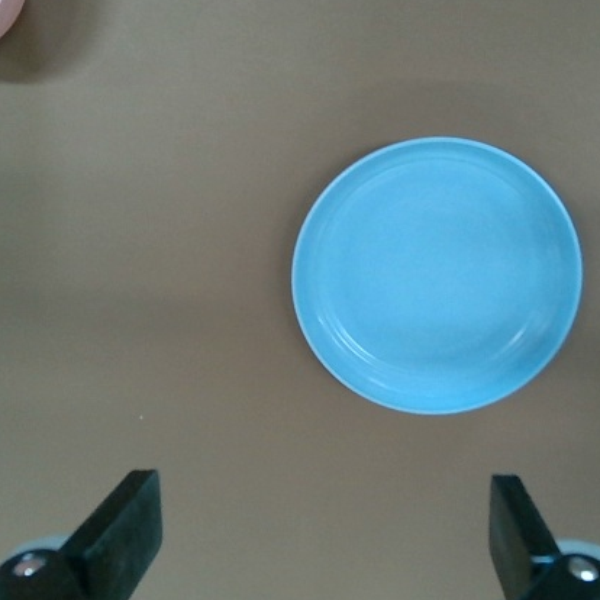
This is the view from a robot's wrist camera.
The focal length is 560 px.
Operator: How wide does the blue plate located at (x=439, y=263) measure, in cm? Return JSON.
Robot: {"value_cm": 20.0}
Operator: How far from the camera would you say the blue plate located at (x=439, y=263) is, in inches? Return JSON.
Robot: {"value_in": 15.8}
